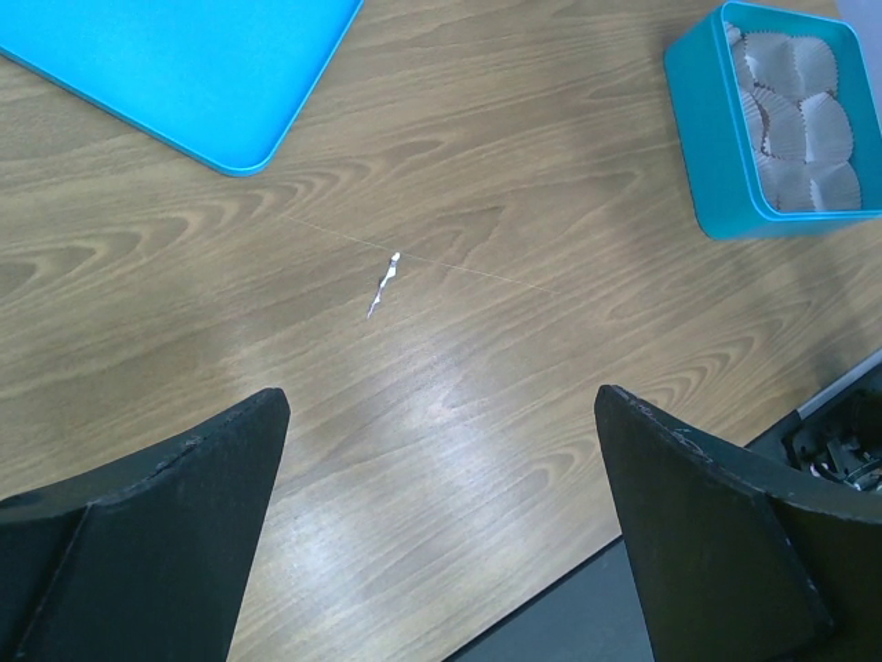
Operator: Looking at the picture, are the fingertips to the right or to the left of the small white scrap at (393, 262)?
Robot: right
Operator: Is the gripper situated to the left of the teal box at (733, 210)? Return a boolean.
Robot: true
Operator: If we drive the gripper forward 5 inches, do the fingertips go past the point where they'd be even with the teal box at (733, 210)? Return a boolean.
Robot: false
